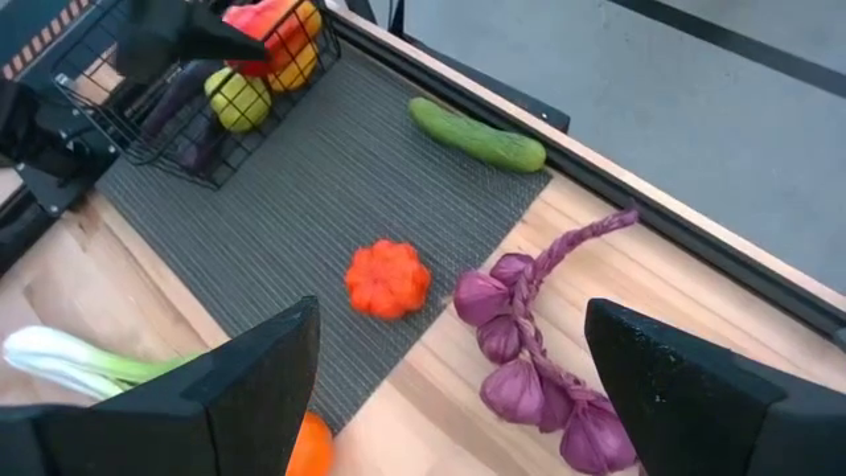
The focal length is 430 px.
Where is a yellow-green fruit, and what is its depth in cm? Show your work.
Location: (239, 101)
Edges: (214, 110), (263, 85)
Apparent span = sqrt((263 - 214)**2 + (110 - 85)**2) = 55 px
Real span ~ 6.4 cm
Depth = focal length * real span / apparent span = 430 * 6.4 / 55 = 50.0 cm
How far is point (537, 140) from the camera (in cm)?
46.0
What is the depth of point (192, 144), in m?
0.517
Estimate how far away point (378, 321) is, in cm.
44.2
